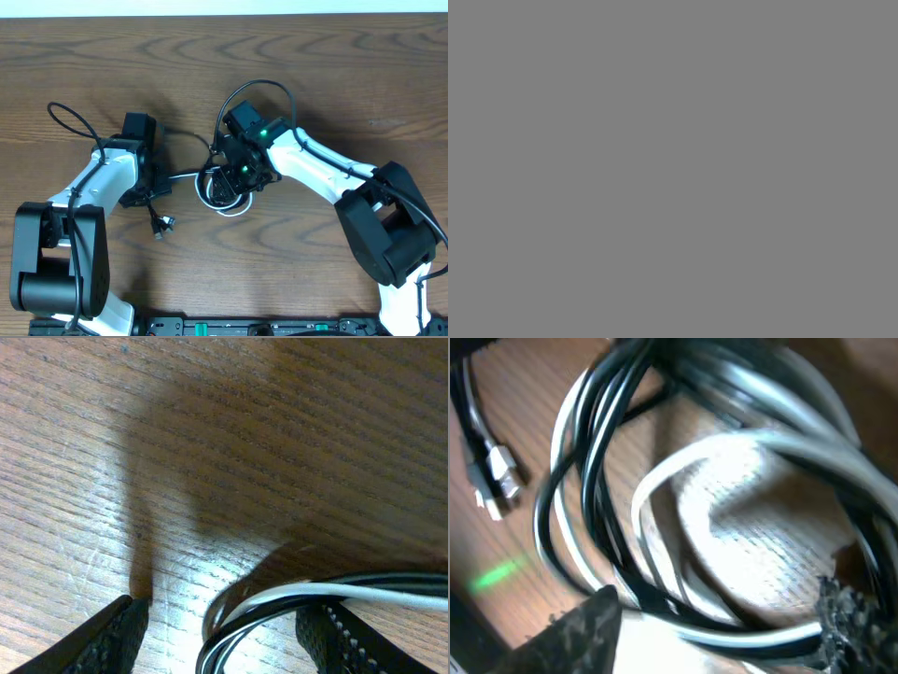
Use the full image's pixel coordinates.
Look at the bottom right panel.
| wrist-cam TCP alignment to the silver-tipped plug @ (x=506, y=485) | 0.116 m to the left, then 0.011 m up |
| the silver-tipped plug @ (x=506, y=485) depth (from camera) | 0.170 m |
